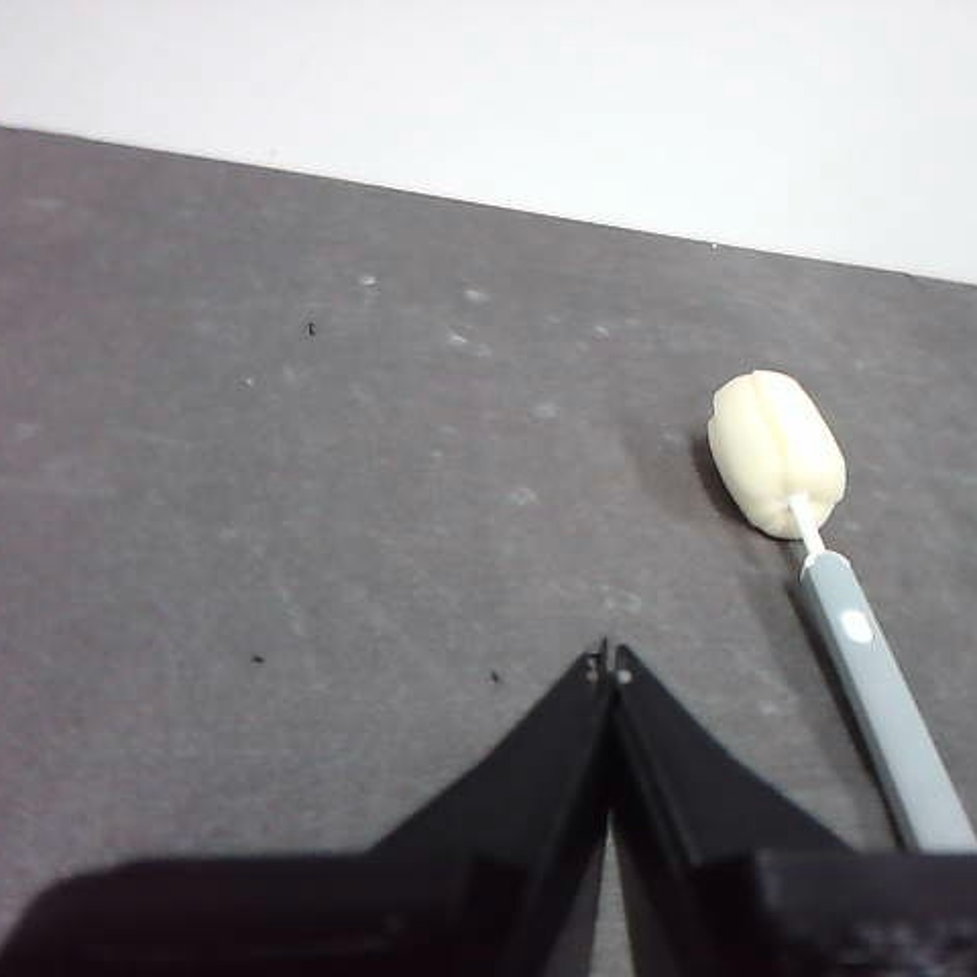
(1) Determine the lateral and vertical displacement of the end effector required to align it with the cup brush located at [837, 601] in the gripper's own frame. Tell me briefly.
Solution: You'd move 3.3 inches to the right and 3.4 inches down.
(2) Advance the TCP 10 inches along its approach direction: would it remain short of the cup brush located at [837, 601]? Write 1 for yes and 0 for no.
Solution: 0
